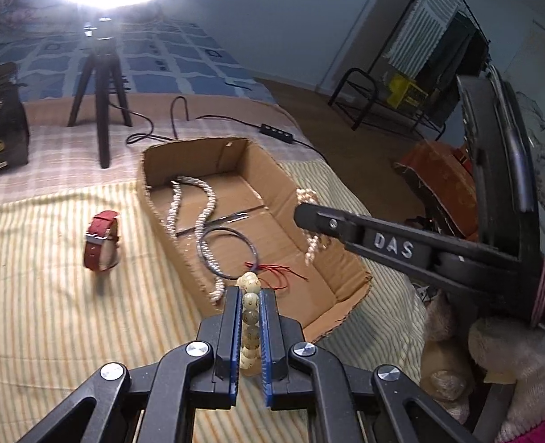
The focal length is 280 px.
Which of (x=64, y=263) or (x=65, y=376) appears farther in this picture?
(x=64, y=263)

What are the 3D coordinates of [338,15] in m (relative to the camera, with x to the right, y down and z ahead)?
(0.517, -1.485, 1.541)

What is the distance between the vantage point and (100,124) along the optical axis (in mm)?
298

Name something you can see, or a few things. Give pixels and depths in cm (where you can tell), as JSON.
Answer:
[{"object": "open cardboard box", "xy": [345, 290], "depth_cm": 31.8}, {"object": "blue bangle", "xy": [223, 252]}, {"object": "clothes rack", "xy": [421, 64], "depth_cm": 168.8}, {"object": "black tripod", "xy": [100, 91], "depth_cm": 27.3}, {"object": "red-strap watch", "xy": [101, 241], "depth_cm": 20.4}, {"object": "cream bead bracelet", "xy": [249, 323]}]

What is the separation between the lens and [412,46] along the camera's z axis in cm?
150.1

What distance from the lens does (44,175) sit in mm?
261

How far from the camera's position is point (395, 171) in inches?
65.12

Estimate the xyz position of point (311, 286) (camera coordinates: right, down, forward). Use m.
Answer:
(0.048, 0.078, 0.322)

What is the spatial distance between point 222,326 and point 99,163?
336mm

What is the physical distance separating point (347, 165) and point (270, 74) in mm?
959

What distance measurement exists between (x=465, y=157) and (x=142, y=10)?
78.56 inches

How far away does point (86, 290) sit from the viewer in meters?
0.213

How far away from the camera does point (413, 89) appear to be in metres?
1.828

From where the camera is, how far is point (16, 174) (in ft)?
0.792

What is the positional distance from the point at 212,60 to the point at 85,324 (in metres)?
0.884

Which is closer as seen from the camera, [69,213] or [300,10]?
[69,213]

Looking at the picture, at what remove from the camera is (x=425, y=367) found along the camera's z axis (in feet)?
0.393
